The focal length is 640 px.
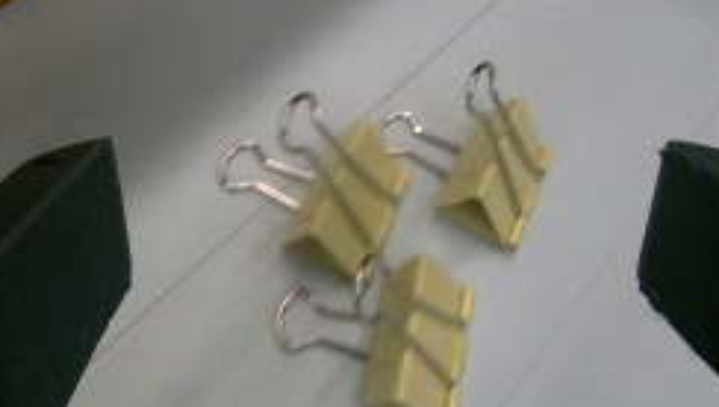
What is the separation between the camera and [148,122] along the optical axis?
0.656ft

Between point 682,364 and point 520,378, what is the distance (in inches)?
2.21

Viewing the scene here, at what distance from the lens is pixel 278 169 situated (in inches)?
7.91

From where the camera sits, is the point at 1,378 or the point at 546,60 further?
the point at 546,60

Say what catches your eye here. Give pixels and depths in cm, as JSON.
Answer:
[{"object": "binder clips", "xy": [414, 261], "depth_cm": 18.1}]

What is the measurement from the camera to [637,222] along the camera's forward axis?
0.221 metres

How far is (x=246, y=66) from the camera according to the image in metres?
0.216

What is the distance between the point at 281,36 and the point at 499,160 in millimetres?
88

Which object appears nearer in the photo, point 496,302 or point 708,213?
point 708,213

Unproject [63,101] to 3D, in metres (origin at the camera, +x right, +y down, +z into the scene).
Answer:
(-0.092, -0.031, 0.197)

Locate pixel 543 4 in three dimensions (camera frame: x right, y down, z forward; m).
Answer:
(0.073, -0.079, 0.259)

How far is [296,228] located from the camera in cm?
17.9

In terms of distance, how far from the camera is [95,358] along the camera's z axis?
0.544ft

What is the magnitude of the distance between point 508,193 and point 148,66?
0.402ft

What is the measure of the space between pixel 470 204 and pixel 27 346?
0.144 metres

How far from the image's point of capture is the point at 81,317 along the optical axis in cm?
8.7

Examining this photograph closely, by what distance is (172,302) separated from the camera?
177mm
